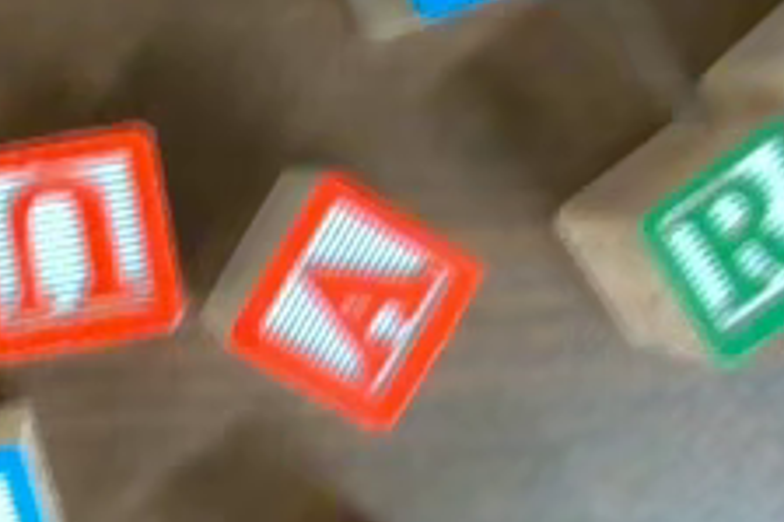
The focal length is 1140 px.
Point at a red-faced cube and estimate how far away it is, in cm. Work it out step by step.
Pixel: (57, 201)
Endpoints: (48, 141), (85, 348)
Size in the image = sqrt((85 - 48)**2 + (348 - 141)**2) = 210 px
Real size ~ 3.1 cm
Depth = focal length * real size / size in the image = 1140 * 3.1 / 210 = 16.8 cm
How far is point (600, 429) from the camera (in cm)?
21.4
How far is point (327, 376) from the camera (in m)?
0.17
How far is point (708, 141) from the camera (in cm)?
18.5
